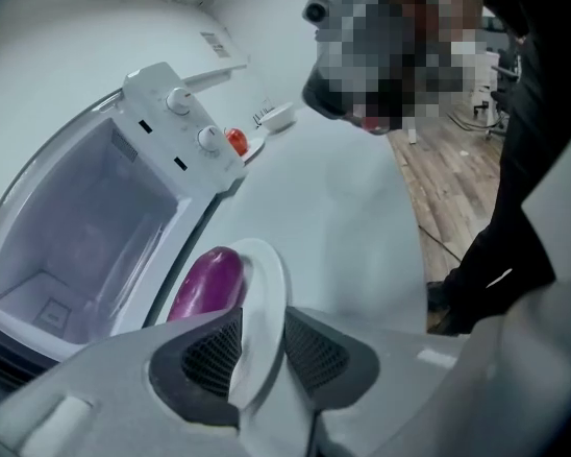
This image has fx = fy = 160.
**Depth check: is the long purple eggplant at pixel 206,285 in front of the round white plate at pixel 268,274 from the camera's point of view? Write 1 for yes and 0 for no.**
1

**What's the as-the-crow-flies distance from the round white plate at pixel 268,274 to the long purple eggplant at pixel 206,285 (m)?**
0.055 m

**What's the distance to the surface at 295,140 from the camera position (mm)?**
307 mm

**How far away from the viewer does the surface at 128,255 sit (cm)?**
18.7 cm

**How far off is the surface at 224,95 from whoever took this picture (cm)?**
172.7 cm

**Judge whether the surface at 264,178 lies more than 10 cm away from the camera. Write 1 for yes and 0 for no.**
1

